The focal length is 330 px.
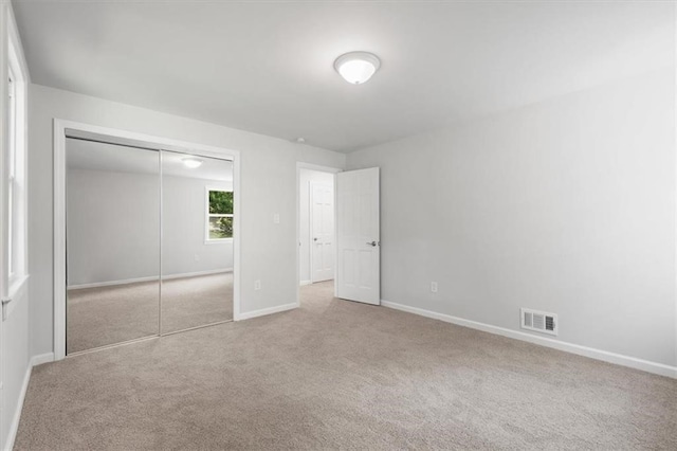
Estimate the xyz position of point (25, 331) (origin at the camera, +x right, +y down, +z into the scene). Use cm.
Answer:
(-235, 80, 245)

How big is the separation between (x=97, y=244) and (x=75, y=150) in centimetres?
88

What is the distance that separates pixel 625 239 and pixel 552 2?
207cm

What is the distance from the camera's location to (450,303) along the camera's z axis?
397 centimetres

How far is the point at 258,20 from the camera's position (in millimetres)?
1932

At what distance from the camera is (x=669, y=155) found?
2559 millimetres

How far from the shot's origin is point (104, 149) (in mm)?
3170

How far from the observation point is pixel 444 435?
1.83 m

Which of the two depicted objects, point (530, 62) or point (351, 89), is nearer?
point (530, 62)

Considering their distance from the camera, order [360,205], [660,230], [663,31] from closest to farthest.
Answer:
1. [663,31]
2. [660,230]
3. [360,205]

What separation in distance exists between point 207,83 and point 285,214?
209 cm

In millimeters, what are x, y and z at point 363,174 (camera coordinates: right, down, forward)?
(373, -771, 4895)

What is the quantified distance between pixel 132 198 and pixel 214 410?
235 cm

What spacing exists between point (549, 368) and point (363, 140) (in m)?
3.32

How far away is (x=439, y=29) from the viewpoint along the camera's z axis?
201 centimetres

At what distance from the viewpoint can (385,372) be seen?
2623 millimetres

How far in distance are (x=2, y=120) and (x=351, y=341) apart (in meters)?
2.99

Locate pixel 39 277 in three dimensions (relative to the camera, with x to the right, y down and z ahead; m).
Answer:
(-2.54, 0.44, 2.77)

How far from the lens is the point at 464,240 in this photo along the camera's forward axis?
3.83 metres

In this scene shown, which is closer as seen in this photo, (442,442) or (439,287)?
(442,442)

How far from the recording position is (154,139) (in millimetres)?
3381

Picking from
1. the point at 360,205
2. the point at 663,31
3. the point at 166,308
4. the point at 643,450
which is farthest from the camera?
the point at 360,205
